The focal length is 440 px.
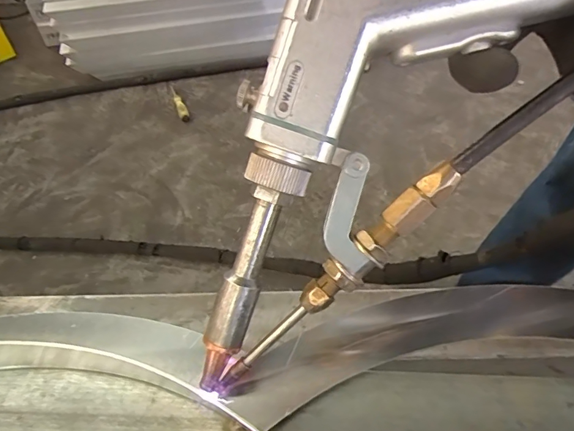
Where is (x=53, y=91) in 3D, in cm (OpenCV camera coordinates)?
(-80.4, -42.7, 149.8)

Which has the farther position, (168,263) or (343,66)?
(168,263)

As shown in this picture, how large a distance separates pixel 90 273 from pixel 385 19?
39.74 inches

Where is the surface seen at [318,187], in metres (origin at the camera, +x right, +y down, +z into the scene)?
(0.081, -0.073, 1.122)

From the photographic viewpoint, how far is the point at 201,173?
1188mm

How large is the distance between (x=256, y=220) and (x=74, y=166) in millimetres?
1222

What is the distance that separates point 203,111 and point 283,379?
1.243 meters

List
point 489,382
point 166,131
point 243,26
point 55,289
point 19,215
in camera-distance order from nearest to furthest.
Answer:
point 489,382 < point 55,289 < point 19,215 < point 166,131 < point 243,26

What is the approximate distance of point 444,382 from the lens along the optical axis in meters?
0.213

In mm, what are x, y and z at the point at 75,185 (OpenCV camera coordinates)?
(-582, -82, 1198)

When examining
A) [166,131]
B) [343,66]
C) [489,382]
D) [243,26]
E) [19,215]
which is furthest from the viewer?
[243,26]

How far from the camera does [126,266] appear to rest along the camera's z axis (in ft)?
3.352

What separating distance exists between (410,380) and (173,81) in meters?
1.430

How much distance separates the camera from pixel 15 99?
147.1 centimetres

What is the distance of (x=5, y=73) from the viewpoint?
1.545 metres

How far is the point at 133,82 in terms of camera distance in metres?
1.478

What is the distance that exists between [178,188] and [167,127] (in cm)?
26.3

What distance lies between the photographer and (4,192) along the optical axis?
3.891 ft

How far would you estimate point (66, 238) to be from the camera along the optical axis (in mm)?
1061

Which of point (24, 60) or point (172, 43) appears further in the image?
point (24, 60)

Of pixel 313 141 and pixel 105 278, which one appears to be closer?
pixel 313 141

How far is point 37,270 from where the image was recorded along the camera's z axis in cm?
100.8

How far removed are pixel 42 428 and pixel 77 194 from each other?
1088 millimetres
